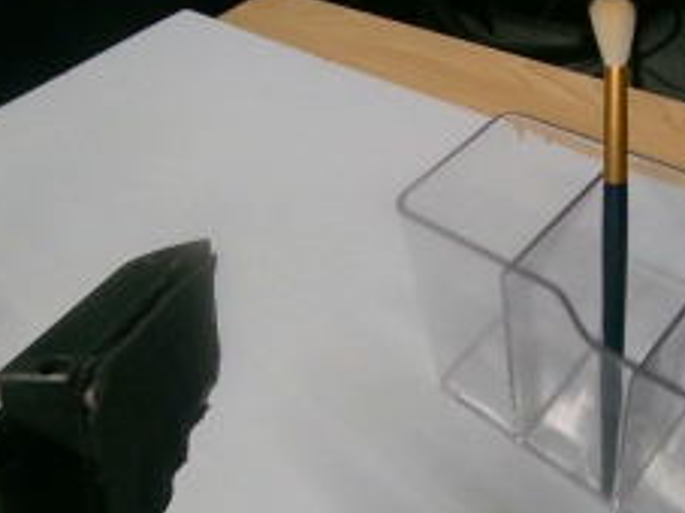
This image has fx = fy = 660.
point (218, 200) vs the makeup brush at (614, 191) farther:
point (218, 200)
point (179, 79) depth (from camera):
51.8 cm
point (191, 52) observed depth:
54.9 cm
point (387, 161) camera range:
38.9 cm
